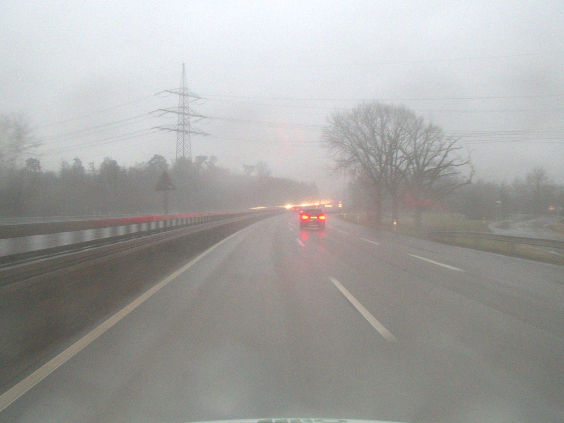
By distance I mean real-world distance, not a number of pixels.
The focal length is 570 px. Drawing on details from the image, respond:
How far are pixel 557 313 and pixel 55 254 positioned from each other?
8.32m

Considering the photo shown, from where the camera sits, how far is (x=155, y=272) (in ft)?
44.8

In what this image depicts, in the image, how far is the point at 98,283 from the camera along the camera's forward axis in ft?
35.5

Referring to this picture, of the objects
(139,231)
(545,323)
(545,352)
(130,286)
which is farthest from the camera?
(139,231)

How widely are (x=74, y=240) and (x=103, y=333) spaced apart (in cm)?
429

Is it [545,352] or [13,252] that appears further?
[13,252]

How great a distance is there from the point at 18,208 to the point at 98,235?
3848 centimetres

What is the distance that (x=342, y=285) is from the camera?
1178 centimetres

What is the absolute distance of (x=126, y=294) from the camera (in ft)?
32.1

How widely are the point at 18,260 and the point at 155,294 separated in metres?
2.38

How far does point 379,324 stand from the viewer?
7941 millimetres

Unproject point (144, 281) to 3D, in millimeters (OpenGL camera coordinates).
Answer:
(-2811, -1358, -11629)

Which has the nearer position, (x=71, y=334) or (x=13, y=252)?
(x=71, y=334)

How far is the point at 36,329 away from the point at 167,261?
9.44 m

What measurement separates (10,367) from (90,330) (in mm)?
1647

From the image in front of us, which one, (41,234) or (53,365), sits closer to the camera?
(53,365)

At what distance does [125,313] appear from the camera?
8.35 meters

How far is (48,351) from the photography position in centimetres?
606

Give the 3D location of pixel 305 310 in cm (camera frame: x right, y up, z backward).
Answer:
(35, -146, -880)

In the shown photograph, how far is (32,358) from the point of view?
5789 millimetres

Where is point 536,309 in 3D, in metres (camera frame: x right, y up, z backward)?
(4.19, -1.54, -9.44)

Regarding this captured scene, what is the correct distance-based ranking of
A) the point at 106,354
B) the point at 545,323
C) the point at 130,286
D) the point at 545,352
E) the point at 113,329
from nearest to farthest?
the point at 106,354
the point at 545,352
the point at 113,329
the point at 545,323
the point at 130,286

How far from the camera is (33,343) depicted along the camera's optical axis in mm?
6278
